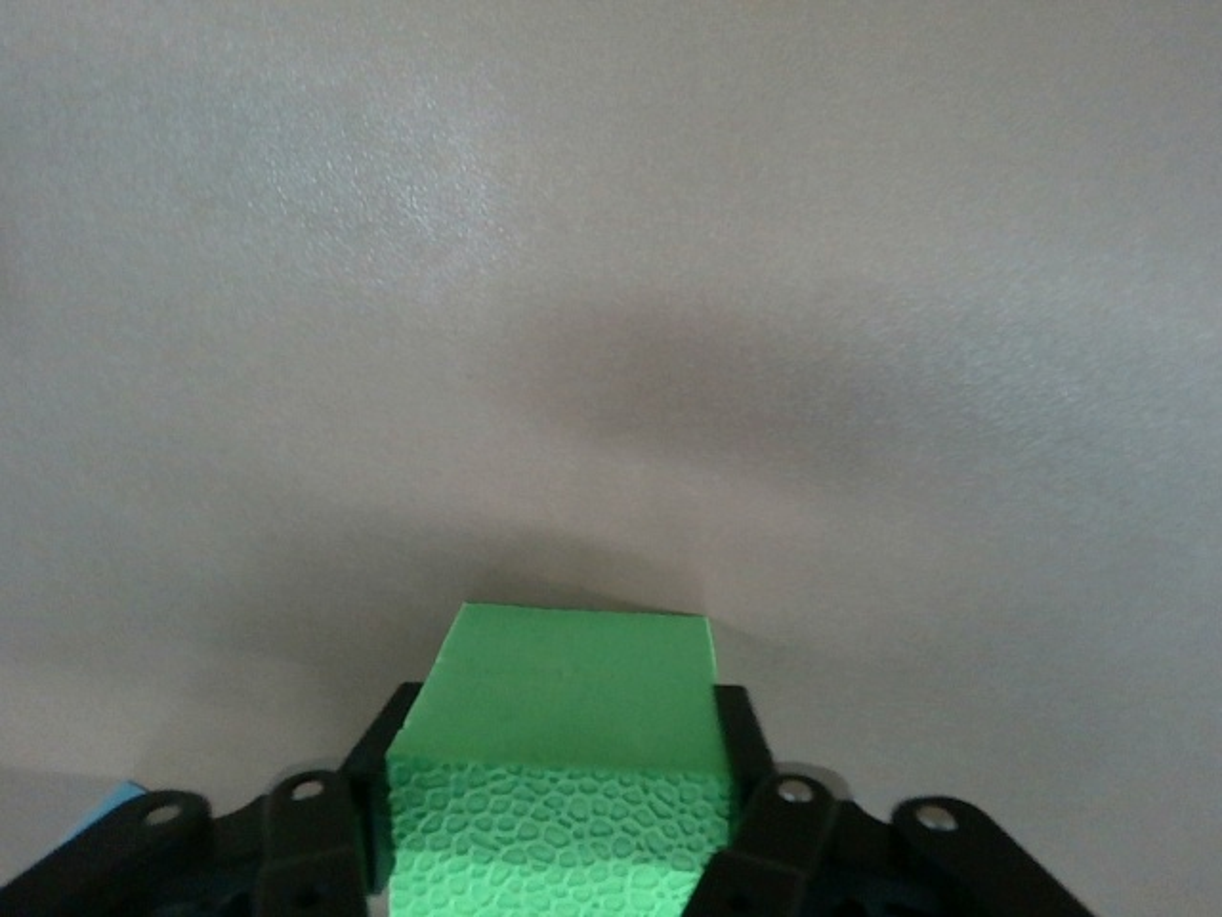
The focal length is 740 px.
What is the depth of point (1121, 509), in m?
0.173
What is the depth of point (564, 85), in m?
0.153
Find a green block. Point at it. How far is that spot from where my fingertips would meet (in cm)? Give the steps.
Where the fingertips would meet: pixel (570, 746), depth ≈ 16.4 cm
Green block: pixel (558, 755), depth ≈ 12.6 cm
Ahead = object depth - fingertip depth = 12.6 - 16.4 = -3.8 cm
Right of the fingertips ≈ 0.0 cm
Down from the fingertips ≈ -1.3 cm
Total distance = √(ahead² + right² + down²) = √((-3.8)² + 0.0² + (-1.3)²) = 4.0 cm
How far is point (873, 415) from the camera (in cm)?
16.8
